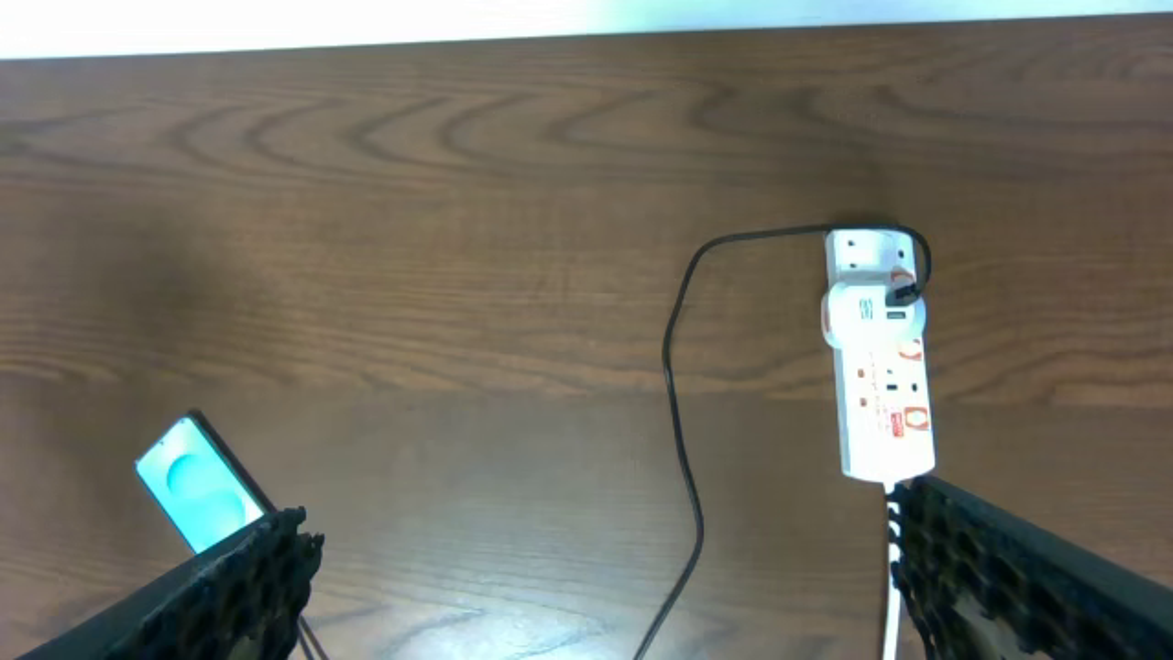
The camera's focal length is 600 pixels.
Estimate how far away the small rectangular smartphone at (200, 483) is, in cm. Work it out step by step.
Real size ≈ 7.6 cm
Opposite edges: (164, 511), (236, 457)
Size in the image = sqrt((236 - 164)^2 + (511 - 457)^2) = 90 px
Distance from the camera = focal length * real size / size in the image = 600 * 7.6 / 90 = 50.7 cm
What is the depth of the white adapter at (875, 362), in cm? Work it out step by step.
Real size ≈ 19.8 cm
Opposite edges: (867, 230), (884, 482)
Size in the image = sqrt((884 - 867)^2 + (482 - 230)^2) = 253 px
Distance from the camera = focal length * real size / size in the image = 600 * 19.8 / 253 = 47.0 cm
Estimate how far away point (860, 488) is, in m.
0.468
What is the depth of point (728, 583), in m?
0.464
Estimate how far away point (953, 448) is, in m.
0.468
